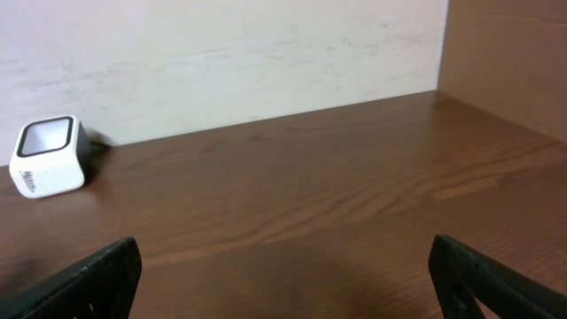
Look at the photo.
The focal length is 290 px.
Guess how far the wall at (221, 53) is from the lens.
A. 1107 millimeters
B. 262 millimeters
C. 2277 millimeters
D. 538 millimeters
D
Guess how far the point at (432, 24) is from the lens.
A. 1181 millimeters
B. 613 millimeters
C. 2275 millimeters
B
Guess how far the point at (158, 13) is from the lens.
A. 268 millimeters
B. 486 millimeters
B
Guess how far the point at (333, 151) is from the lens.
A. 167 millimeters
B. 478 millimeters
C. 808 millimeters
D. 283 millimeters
B
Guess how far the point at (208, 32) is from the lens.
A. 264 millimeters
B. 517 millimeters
B
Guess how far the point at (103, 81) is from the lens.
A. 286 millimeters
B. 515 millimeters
B
